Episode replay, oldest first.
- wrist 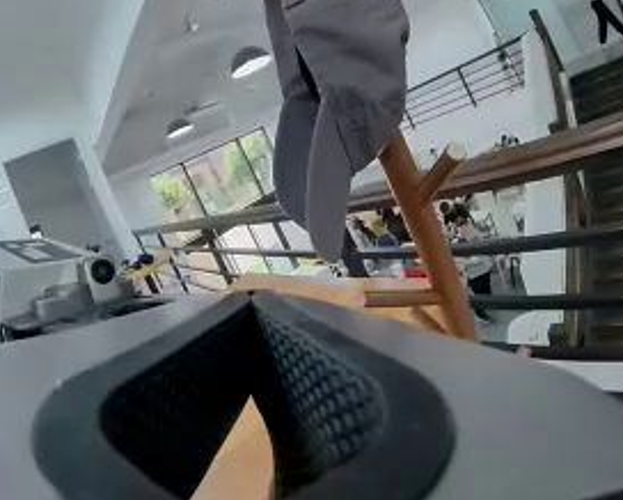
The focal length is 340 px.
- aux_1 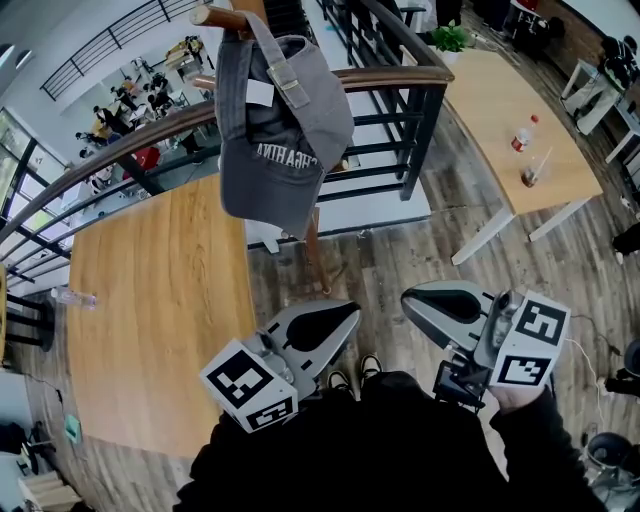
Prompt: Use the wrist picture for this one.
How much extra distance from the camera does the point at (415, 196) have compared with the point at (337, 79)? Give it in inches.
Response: By about 3.1 inches.

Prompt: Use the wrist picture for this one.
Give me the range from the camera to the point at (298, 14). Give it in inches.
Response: Roughly 9.4 inches.

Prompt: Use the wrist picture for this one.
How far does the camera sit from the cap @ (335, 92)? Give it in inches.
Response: I'd say 10.4 inches.

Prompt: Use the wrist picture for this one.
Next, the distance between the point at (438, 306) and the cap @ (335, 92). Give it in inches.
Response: Estimated: 10.0 inches.

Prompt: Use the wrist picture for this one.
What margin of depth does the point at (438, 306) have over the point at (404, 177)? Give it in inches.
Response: Around 2.1 inches deeper.

